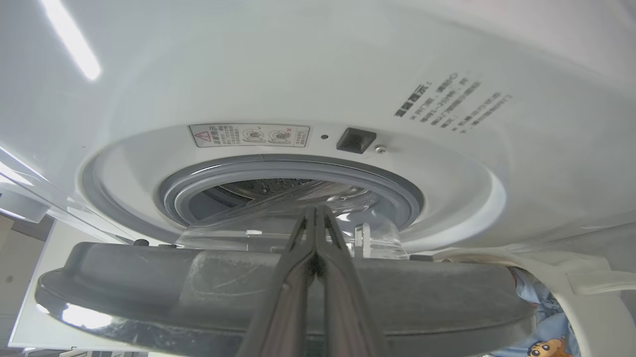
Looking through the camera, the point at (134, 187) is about 26.0 centimeters away.
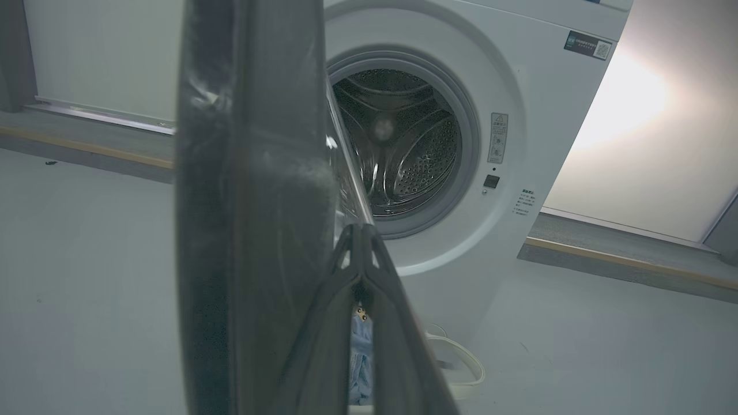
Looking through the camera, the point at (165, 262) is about 85.6 centimeters away.
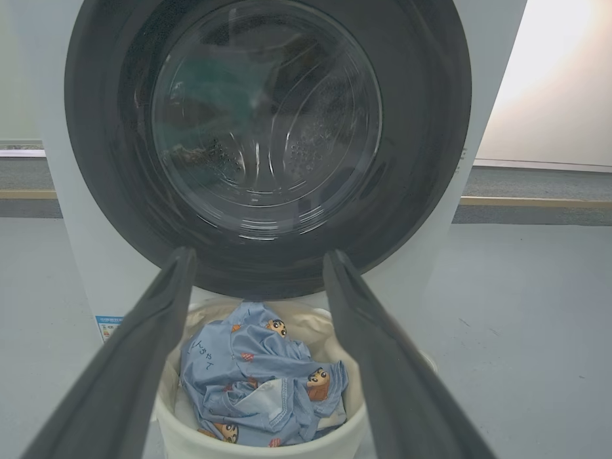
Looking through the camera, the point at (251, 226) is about 50.4 centimeters away.
